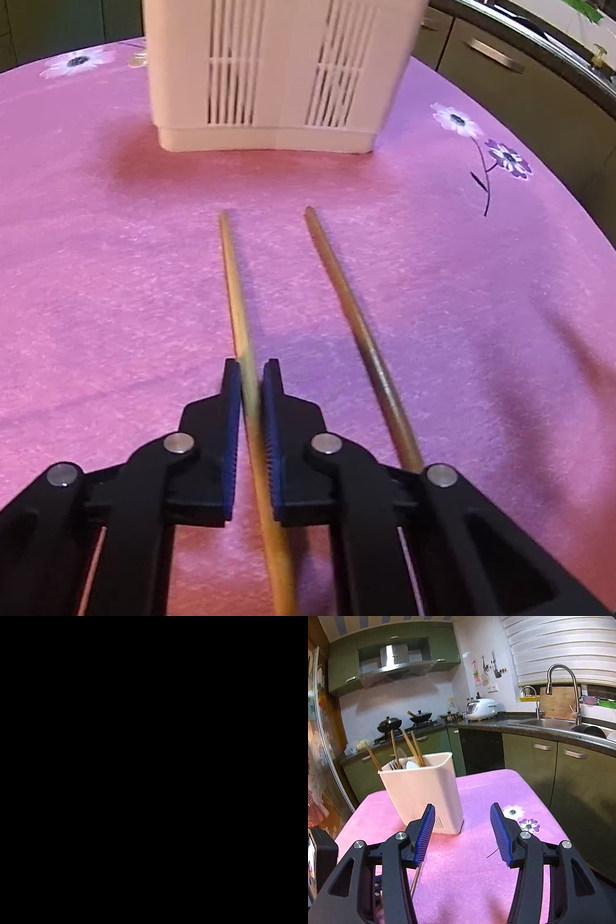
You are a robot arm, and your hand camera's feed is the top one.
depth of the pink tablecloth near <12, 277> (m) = 0.126
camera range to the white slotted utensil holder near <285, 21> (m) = 0.132
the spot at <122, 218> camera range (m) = 0.156
